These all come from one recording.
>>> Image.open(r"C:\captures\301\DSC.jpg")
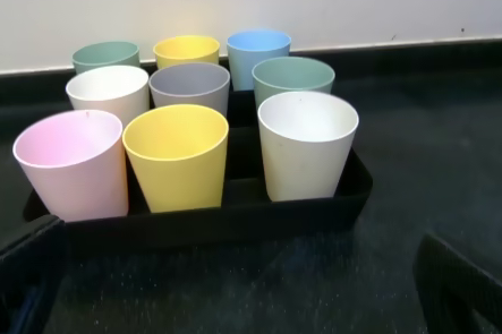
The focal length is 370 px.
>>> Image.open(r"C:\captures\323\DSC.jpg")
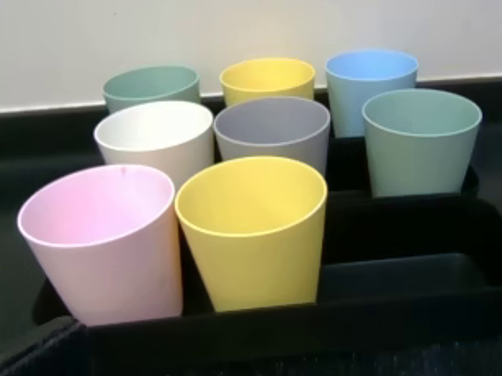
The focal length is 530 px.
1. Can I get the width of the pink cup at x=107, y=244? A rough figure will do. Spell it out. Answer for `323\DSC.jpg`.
sixty-four millimetres
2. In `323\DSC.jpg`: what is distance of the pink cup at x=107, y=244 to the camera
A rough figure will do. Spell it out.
two hundred thirty-one millimetres
